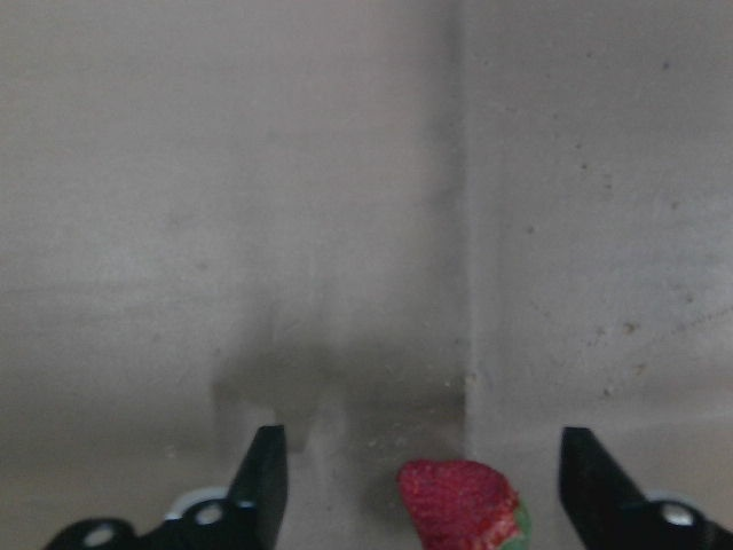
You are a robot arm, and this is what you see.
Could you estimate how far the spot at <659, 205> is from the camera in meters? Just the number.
0.162

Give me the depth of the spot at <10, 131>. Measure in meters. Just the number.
0.133

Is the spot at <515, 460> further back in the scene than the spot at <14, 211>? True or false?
True.

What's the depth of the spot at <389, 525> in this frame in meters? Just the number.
0.170

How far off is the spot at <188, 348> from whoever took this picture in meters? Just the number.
0.150

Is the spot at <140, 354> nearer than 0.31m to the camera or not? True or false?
True.

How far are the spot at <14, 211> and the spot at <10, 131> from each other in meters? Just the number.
0.020

